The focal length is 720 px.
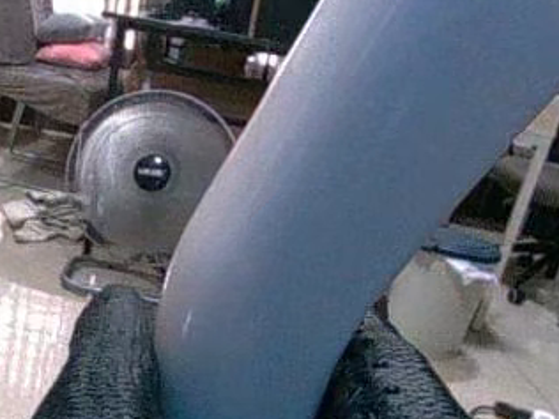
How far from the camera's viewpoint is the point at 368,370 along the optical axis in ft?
0.255

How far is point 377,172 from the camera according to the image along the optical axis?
71 millimetres

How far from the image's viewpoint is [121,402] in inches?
2.81

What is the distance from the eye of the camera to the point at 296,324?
0.072m

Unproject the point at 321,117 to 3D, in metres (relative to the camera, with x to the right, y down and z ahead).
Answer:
(0.004, -0.009, 0.072)

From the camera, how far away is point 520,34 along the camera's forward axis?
70 millimetres

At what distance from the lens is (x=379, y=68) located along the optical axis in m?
0.071

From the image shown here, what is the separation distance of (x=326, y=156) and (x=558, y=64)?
0.022m

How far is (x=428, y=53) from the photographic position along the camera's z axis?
0.230 feet

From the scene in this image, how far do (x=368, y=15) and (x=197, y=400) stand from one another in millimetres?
42

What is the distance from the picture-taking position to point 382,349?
0.083 metres

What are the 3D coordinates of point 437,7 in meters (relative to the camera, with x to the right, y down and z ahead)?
(0.014, -0.018, 0.070)

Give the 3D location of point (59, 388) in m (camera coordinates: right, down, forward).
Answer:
(-0.025, 0.020, 0.077)

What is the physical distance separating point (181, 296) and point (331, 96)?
0.087 ft

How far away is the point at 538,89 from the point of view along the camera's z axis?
2.86 inches

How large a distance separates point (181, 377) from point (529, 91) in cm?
4.4
